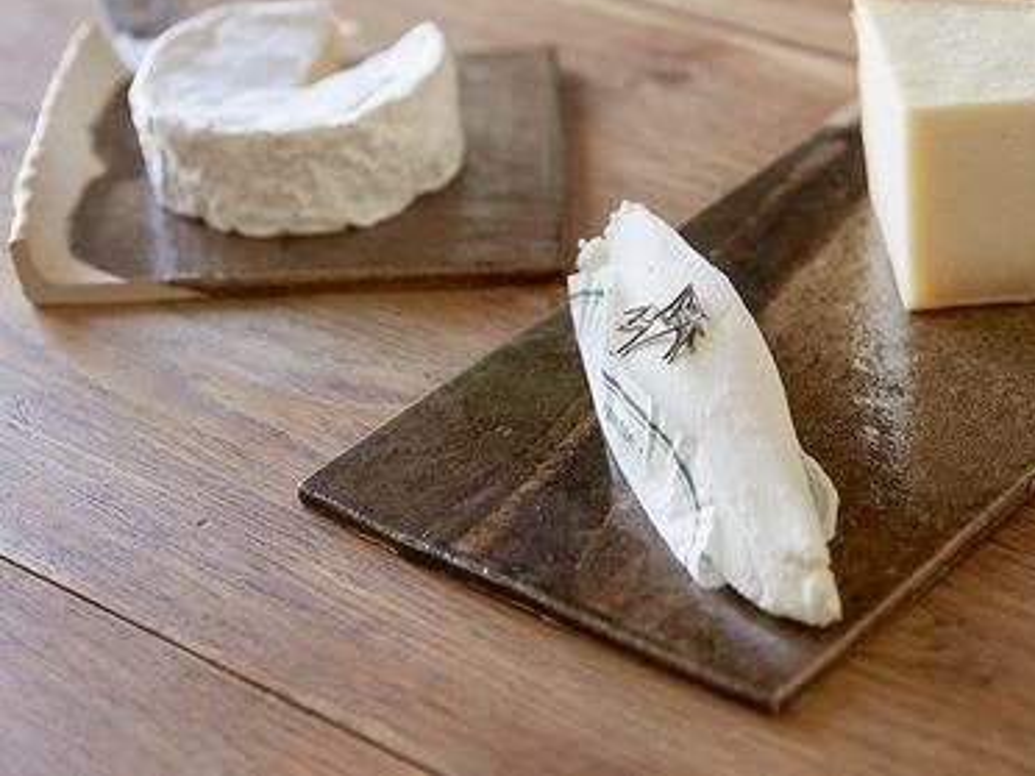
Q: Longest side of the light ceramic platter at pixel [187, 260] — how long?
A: It measures roughly 16.9cm.
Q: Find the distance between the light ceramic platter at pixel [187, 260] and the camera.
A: I'd say 105.0cm.
